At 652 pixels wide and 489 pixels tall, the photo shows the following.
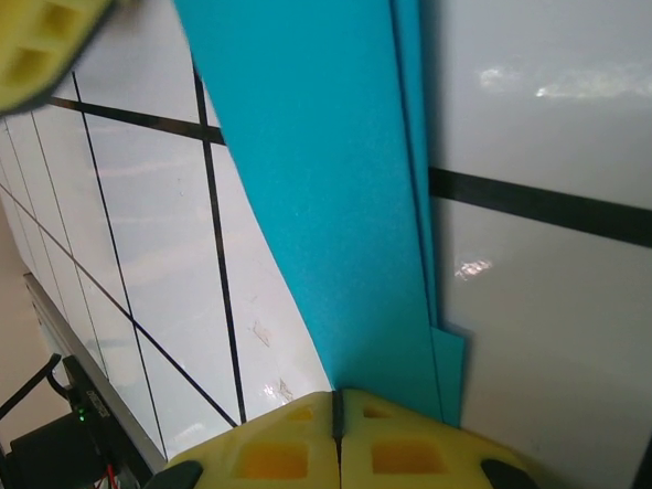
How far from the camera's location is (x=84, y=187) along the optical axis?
0.207 metres

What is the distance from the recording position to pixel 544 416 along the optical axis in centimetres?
5.9

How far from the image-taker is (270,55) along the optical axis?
7.5 centimetres

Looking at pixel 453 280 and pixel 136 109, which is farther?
pixel 136 109

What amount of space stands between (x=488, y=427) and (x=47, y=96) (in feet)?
0.384

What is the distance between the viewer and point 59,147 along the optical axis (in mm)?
223

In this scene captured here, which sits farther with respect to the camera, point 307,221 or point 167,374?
point 167,374

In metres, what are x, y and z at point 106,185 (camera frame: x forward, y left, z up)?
(0.181, 0.091, 0.024)

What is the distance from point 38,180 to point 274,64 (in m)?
0.285

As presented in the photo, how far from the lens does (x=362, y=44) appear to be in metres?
0.061

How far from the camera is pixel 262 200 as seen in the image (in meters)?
0.091

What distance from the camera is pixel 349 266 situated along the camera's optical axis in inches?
3.08

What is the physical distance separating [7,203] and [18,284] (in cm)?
15.3

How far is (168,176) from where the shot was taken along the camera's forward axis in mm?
130

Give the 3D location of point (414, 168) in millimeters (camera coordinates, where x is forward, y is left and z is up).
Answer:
(63, -13, 11)

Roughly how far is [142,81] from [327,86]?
0.080m

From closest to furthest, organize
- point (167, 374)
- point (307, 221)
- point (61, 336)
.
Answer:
point (307, 221), point (167, 374), point (61, 336)

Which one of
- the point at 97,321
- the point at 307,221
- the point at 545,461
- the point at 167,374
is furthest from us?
the point at 97,321

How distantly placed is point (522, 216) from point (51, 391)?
30.50 inches

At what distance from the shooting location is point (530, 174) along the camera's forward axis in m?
0.052

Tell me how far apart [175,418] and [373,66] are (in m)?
0.202

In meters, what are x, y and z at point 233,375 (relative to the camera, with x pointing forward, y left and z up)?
(0.139, 0.030, -0.042)

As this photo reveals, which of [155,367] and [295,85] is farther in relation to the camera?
[155,367]
